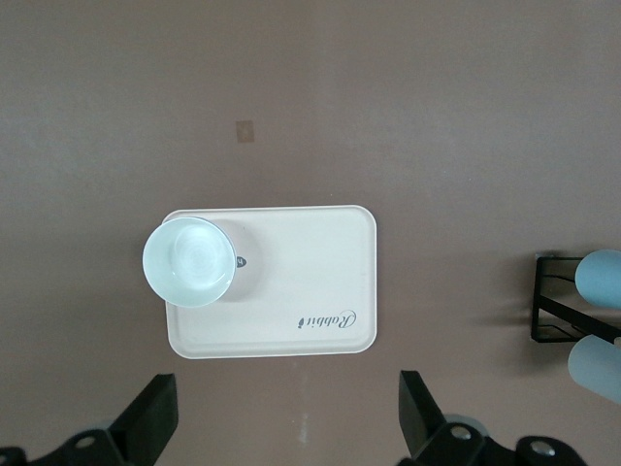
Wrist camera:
Prompt: I wonder if the point at 255,240 is further away from the camera than the point at 147,390. Format: JSON
Response: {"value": true}

Prompt: Camera-to-point at 568,81 range? Report lengths in centimeters. Format: JSON
Response: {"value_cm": 53.0}

Prompt: dist the point at 490,186 to the point at 568,81? Report lengths in centimeters. Format: JSON
Response: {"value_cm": 18.2}

Prompt: From the camera, how far is the point at 520,210? Report lengths in centimeters. Format: JSON
Response: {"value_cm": 55.2}

Prompt: what is distance of the point at 490,186 to the camera
Report lengths in centimeters. Format: JSON
Response: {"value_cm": 54.7}

Prompt: What's the camera's distance to the point at 262,132? Report lengths in centimeters. Format: JSON
Response: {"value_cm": 52.7}

